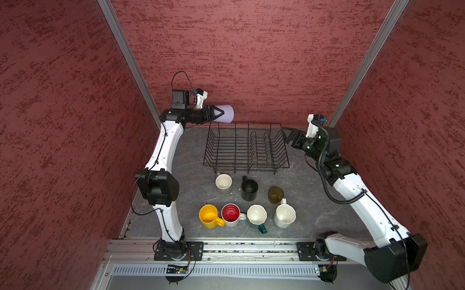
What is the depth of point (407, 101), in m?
0.704
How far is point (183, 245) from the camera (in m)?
0.681
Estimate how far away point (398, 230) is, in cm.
40.4
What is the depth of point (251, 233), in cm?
80.5
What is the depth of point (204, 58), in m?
0.892
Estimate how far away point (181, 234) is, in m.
0.665
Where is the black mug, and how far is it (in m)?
(249, 187), 0.913 m
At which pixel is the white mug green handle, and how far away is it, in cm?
(257, 213), 81.8 cm
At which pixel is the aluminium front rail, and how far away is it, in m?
(126, 250), 0.766 m
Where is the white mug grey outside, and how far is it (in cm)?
(222, 181), 90.9 cm
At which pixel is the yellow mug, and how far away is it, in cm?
(208, 214), 84.0 cm
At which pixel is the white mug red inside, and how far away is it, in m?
(231, 213), 0.856 m
